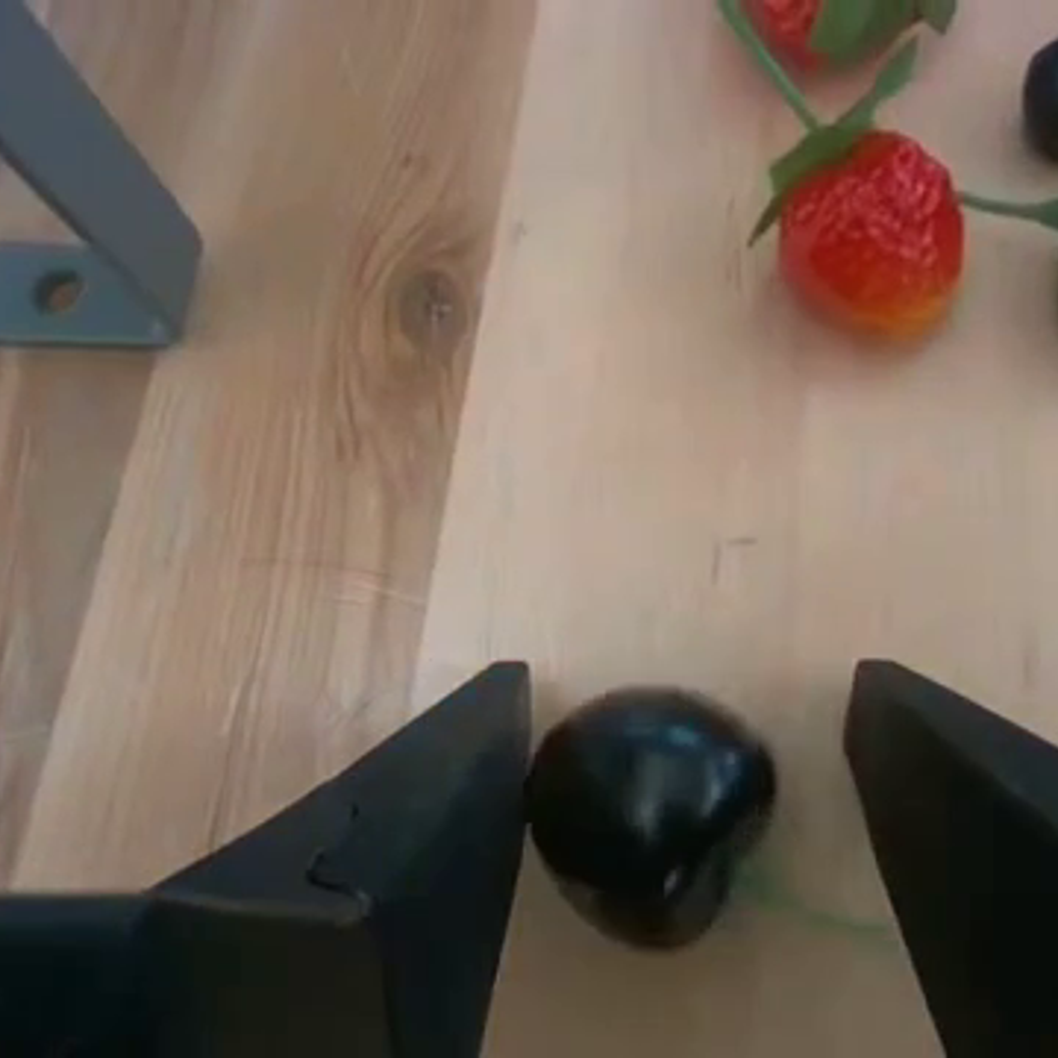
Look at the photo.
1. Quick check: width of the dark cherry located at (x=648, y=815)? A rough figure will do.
I'd estimate 2 centimetres.
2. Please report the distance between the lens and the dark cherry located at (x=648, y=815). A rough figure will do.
The depth is 9 centimetres.
